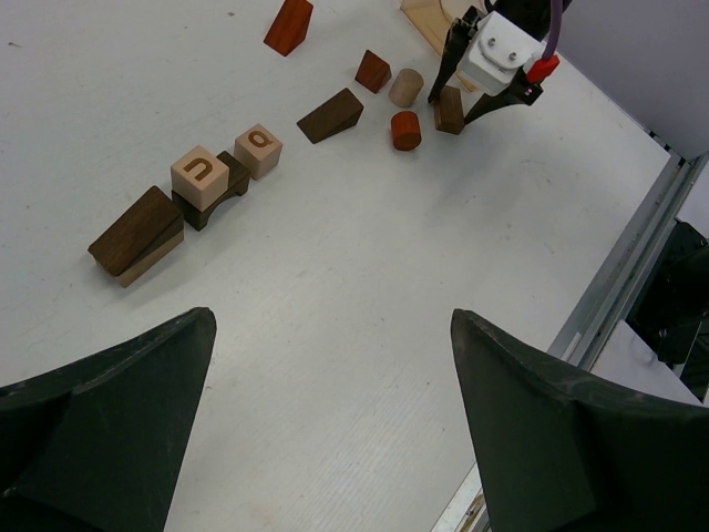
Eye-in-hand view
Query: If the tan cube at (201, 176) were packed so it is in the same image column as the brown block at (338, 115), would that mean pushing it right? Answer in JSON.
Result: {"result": "yes"}
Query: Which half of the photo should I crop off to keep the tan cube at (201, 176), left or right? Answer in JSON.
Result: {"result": "right"}
